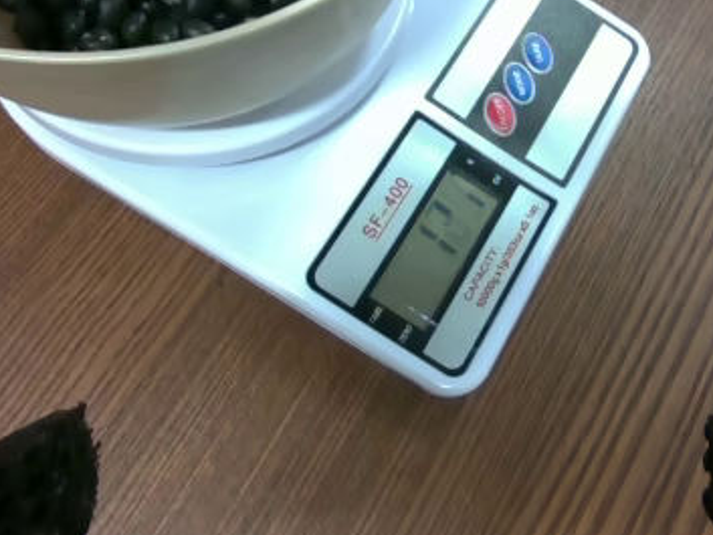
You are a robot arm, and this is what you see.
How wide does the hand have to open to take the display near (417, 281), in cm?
roughly 2.0 cm

